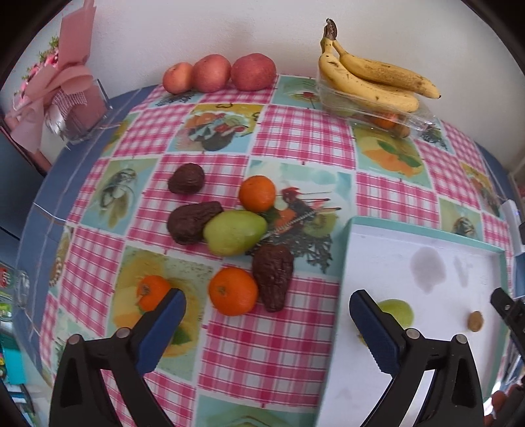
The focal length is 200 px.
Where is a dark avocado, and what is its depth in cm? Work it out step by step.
Pixel: (273, 275)
Edges: (272, 243), (272, 312)
Span in the image = 312 - 243 = 69 px
True span ≈ 5.2 cm
Distance = focal length × true span / span in the image = 200 × 5.2 / 69 = 15.1 cm
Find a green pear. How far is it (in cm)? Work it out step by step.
Pixel: (235, 232)
Edges: (209, 249), (257, 215)
Span in the image = √((257 - 209)² + (249 - 215)²) = 59 px
True span ≈ 4.6 cm
Distance = focal length × true span / span in the image = 200 × 4.6 / 59 = 15.6 cm
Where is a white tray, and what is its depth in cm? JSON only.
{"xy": [427, 232], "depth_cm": 15.0}
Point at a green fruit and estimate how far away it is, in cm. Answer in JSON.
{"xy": [397, 310], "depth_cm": 11.7}
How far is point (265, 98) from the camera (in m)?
0.269
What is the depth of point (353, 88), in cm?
18.2
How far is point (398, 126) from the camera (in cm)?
21.3
